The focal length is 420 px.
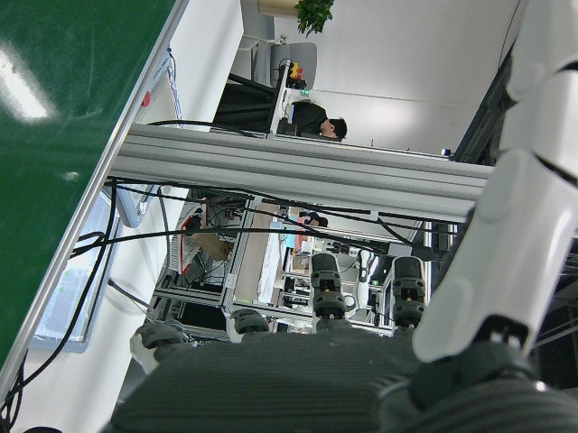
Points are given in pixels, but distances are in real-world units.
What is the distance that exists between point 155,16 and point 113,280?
0.705 m

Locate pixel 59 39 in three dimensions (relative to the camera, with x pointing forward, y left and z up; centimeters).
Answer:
(25.8, 14.3, 11.2)

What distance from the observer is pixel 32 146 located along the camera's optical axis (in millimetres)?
245

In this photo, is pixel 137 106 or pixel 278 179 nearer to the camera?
pixel 137 106

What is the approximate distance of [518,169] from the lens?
0.278ft

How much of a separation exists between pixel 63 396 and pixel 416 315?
82.8 cm

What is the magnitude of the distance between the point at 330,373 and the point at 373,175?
1.266 ft

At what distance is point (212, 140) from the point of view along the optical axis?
0.496 m

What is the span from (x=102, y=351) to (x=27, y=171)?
817 millimetres

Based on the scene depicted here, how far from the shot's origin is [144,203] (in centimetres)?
83.3

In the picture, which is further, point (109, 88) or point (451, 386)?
point (109, 88)

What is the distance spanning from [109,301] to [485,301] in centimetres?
98.0

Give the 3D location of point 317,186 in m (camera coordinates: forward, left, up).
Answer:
(0.460, -0.030, 0.037)

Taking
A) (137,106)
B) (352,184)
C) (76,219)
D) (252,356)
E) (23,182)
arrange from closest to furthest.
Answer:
1. (252,356)
2. (23,182)
3. (76,219)
4. (137,106)
5. (352,184)

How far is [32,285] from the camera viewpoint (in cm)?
25.5

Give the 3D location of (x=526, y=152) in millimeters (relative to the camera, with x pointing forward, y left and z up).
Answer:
(86, -48, 14)

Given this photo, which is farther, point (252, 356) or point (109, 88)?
point (109, 88)

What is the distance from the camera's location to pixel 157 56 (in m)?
0.376

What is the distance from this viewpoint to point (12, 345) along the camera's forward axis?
0.245 meters

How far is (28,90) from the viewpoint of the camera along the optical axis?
23.9cm

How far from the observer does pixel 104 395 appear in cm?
98.1

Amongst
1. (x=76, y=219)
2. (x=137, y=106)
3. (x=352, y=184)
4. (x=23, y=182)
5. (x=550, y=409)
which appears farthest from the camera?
(x=352, y=184)
